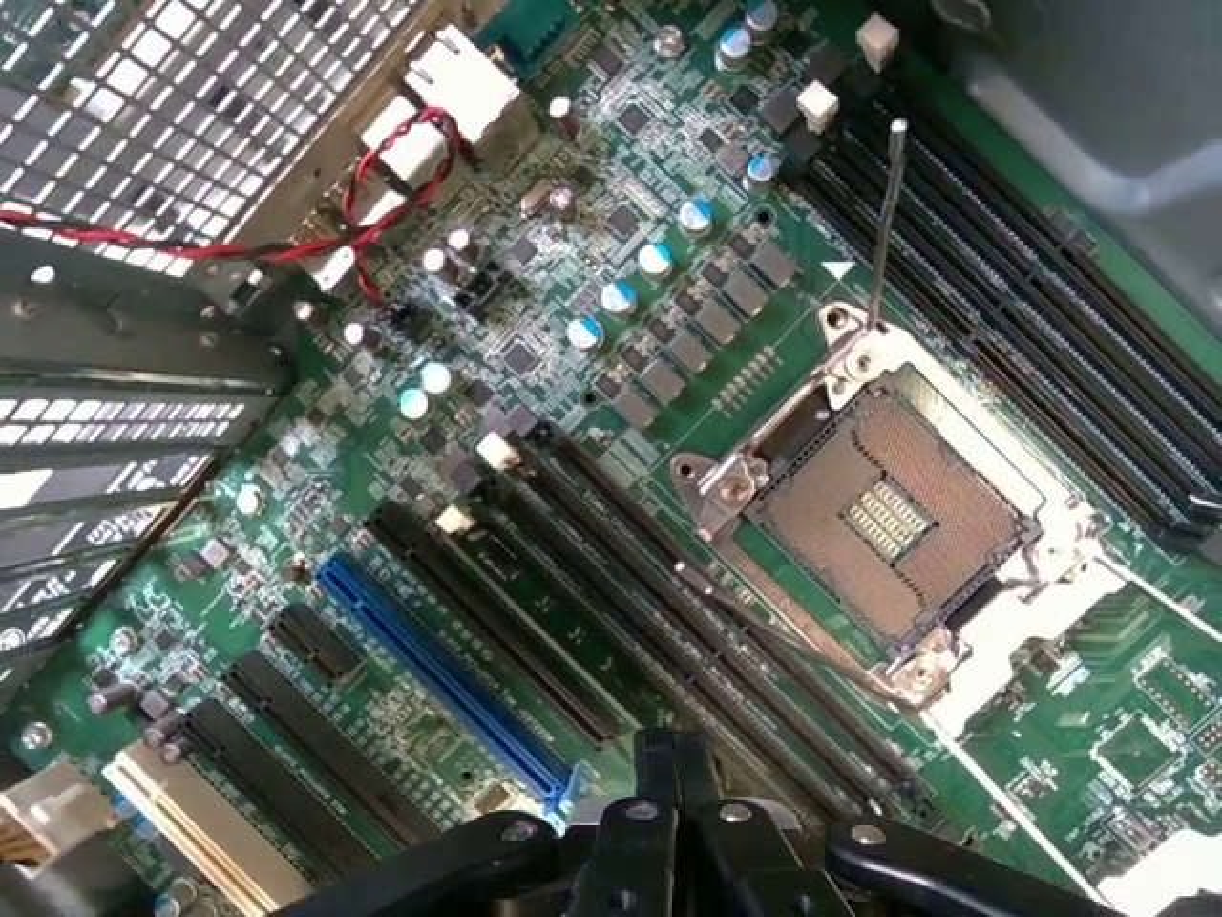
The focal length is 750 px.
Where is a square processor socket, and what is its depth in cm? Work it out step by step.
Position in the image: (875, 507)
Edges: (819, 429), (977, 587)
Size in pixels = sqrt((977 - 819)^2 + (587 - 429)^2) = 223 px
Real size ≈ 5.9 cm
Distance = focal length * real size / size in pixels = 750 * 5.9 / 223 = 19.8 cm
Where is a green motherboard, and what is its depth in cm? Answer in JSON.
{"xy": [1089, 763], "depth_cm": 20.2}
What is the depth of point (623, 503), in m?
0.20
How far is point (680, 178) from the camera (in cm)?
20.0
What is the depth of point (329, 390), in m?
0.21
